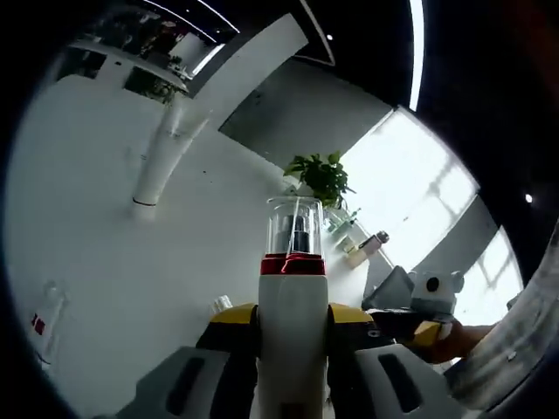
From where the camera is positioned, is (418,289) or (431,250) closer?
(418,289)

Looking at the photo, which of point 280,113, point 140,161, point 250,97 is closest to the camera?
point 140,161

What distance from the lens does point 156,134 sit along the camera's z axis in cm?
15.7

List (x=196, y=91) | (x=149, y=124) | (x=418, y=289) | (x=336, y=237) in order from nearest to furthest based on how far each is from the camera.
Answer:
(x=418, y=289)
(x=149, y=124)
(x=336, y=237)
(x=196, y=91)

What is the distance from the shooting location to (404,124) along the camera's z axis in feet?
6.506

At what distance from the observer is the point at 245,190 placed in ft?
2.049

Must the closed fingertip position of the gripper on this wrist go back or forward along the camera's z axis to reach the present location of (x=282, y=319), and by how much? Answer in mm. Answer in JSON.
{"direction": "back", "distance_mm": 39}

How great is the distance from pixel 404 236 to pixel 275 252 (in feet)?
8.011

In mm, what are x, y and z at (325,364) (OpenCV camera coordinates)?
(21, 81, 80)

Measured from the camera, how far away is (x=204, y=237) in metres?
0.311

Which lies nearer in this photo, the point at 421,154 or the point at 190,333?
the point at 190,333

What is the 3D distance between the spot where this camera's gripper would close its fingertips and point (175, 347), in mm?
149

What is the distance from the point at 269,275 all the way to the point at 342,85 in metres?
3.264

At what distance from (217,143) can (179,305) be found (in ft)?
2.615

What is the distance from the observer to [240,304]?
0.867 feet

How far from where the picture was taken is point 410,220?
1990 millimetres

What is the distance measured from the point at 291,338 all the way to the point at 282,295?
24 millimetres

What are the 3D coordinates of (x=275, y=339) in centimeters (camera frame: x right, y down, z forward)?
(-0.6, 6.2, 8.2)

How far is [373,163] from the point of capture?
7.228ft

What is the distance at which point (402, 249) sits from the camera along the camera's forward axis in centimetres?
201.7

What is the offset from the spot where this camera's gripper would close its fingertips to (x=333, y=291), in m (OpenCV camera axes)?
(0.150, 0.179, 0.430)

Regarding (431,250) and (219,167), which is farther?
(431,250)

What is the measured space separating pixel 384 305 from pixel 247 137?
308.5 centimetres

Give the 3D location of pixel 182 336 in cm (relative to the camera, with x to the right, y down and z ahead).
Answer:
(-12.0, 13.3, 15.6)

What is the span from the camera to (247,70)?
73.62 inches

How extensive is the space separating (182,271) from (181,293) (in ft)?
0.123

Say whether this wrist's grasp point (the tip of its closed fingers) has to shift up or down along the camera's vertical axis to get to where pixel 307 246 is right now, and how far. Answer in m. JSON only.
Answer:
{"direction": "up", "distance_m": 0.036}
